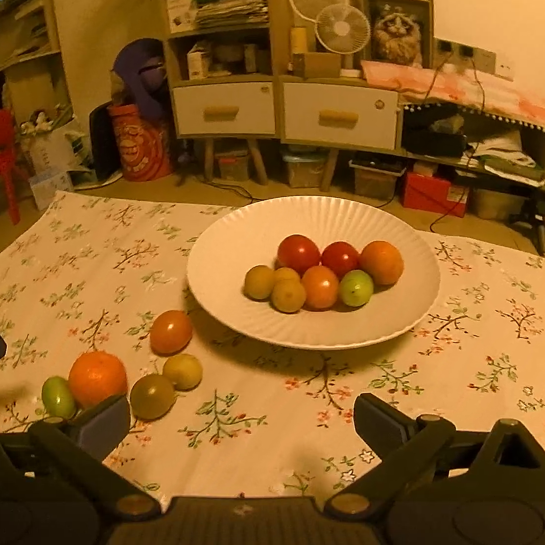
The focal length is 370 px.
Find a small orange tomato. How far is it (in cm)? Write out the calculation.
Location: (319, 282)
Edge pixels: (320, 265), (320, 309)
Span in the image = 309 - 265 = 44 px
True span ~ 3.5 cm
Depth = focal length * true span / span in the image = 370 * 3.5 / 44 = 29.4 cm
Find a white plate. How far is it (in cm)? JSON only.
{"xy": [243, 240], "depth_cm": 33.7}
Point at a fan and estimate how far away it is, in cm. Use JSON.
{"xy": [341, 26], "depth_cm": 86.3}
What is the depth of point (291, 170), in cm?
118.6
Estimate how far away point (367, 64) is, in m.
0.92
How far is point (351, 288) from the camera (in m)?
0.27
